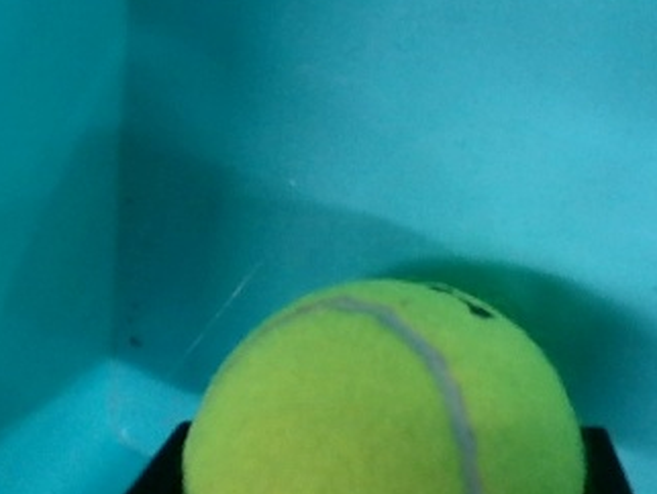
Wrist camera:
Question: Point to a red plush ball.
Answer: Not in the image.

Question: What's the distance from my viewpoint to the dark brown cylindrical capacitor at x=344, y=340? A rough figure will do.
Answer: Dark brown cylindrical capacitor not found.

